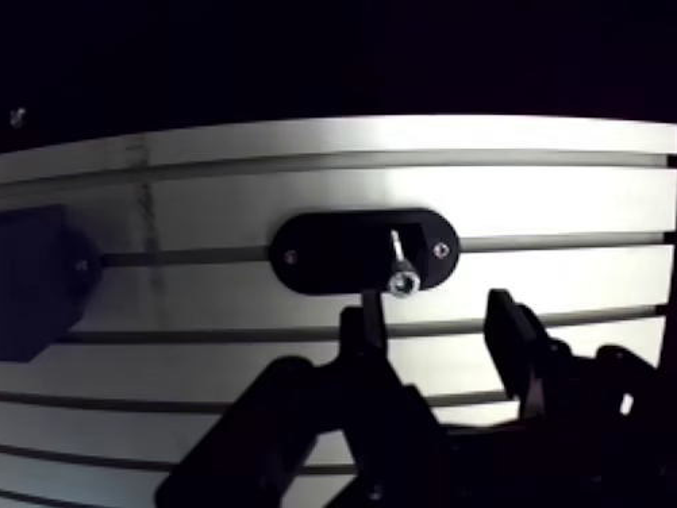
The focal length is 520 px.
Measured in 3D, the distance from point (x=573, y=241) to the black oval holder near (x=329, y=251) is 150 millimetres.
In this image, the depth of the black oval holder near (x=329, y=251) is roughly 282 millimetres.
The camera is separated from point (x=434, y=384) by 311 millimetres.
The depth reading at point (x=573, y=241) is 295 millimetres.
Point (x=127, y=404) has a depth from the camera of 322 millimetres.
